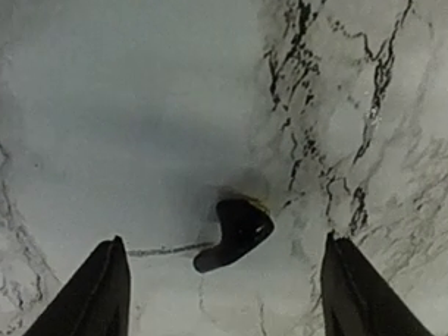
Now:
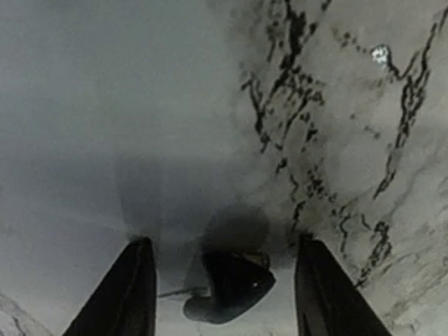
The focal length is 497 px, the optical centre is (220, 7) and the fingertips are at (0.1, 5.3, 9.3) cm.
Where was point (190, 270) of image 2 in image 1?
[206, 219]
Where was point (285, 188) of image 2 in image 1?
[287, 145]
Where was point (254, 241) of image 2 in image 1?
[260, 193]
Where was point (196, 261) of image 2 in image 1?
[212, 211]
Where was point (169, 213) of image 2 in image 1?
[197, 160]
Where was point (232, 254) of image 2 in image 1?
[242, 201]
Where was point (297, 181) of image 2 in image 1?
[296, 139]
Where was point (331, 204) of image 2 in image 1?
[320, 165]
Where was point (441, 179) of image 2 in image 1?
[406, 152]
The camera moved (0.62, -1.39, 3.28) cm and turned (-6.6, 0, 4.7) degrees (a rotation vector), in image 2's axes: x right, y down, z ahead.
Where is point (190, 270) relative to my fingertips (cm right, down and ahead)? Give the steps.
In image 1: (206, 219)
Lens distortion: too large to triangulate
Depth by eye ~ 9.7 cm
Right of the camera ~ -0.7 cm
Down from the camera ~ 5.7 cm
From the fingertips = (right, down, depth) - fingertips = (-0.7, 5.7, 9.7) - (0.1, 5.3, 9.3) = (-0.8, 0.4, 0.4) cm
Between the fingers? yes
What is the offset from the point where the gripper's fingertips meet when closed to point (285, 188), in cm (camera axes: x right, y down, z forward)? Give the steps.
In image 1: (287, 145)
Lens distortion: noticeable, but triangulation still works here
Without the rotation = (287, 145) rotated by (6.6, 0, -4.7) degrees = (294, 79)
Parallax in y = 79 - 188 = -109 px
Pixels from centre = 79 - 7 = 72 px
Depth = (focal length * move down - pixels from centre * move ahead) / parallax = (497 * (-1.39) - 72 * 3.28) / (-109) = (-690.83 - 236.16) / (-109) = -926.99 / (-109) = 8.5 cm
Right of the camera ~ 1.2 cm
Down from the camera ~ 3.3 cm
From the fingertips = (right, down, depth) - fingertips = (1.2, 3.3, 8.5) - (0.1, 5.3, 9.3) = (1.1, -2.0, -0.8) cm
Between the fingers? no
